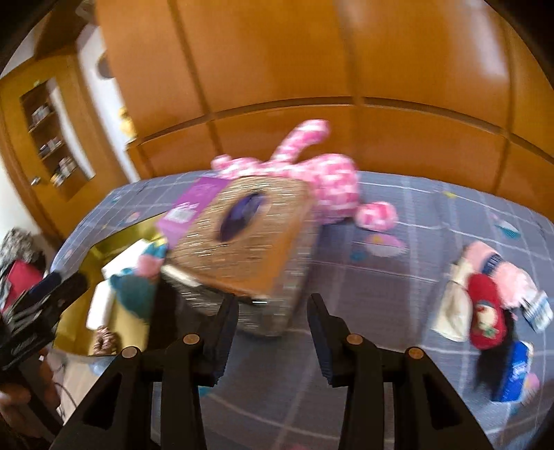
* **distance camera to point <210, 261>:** 184 mm.
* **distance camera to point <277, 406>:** 162 mm.
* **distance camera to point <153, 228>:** 400 mm.
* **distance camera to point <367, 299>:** 227 mm.
